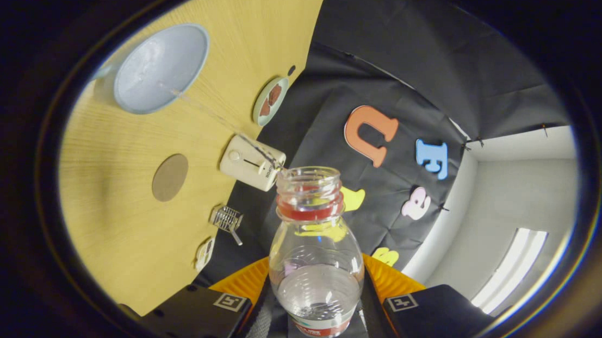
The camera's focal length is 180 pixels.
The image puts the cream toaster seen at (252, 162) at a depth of 0.445 metres.
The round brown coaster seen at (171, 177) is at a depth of 0.259 metres.
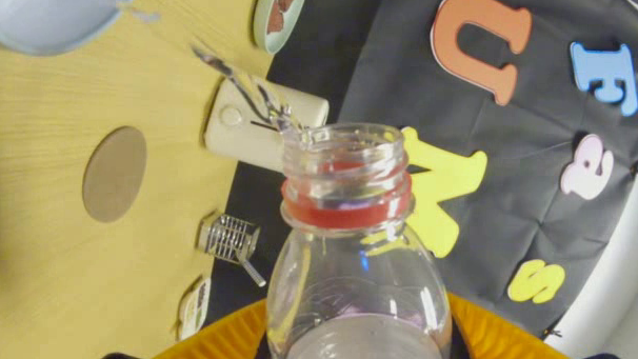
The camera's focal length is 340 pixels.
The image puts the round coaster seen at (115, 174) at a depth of 0.279 metres.
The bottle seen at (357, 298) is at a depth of 0.092 metres.
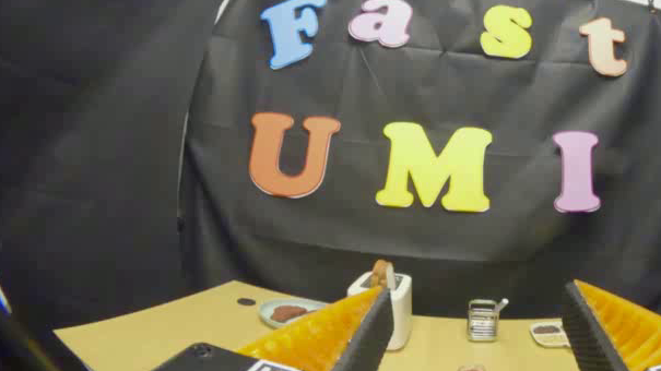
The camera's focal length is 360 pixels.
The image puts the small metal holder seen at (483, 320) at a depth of 0.711 metres.
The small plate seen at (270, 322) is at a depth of 0.814 metres.
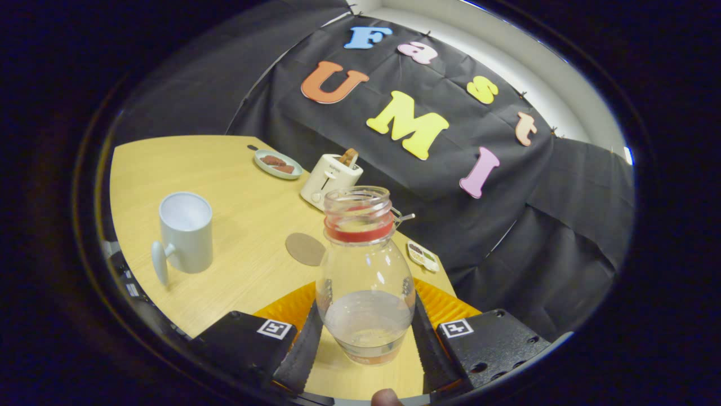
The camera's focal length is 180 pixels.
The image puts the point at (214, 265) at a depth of 0.197 metres.
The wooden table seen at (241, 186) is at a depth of 0.403 metres.
